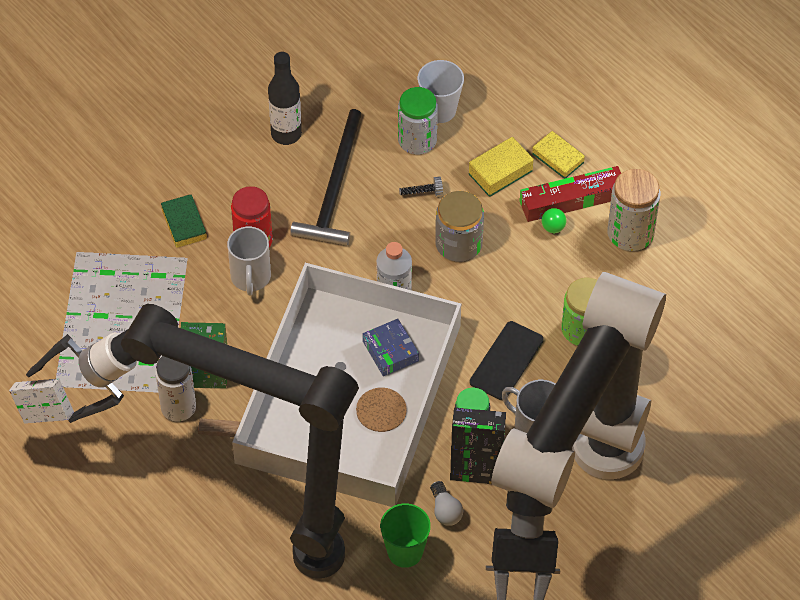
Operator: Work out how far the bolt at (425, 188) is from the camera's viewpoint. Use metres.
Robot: Around 4.83 m.
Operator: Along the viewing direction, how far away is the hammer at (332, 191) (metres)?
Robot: 4.82 m, roughly.
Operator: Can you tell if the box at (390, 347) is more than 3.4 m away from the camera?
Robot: Yes
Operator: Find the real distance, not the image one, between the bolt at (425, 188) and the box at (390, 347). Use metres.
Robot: Around 0.37 m.
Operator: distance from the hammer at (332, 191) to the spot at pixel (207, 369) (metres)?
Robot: That's roughly 0.81 m.
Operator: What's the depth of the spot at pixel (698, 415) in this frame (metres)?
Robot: Looks like 4.58 m.
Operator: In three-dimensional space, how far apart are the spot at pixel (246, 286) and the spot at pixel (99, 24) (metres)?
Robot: Straight line: 0.75 m.
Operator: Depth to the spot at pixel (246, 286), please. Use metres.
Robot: Approximately 4.66 m.
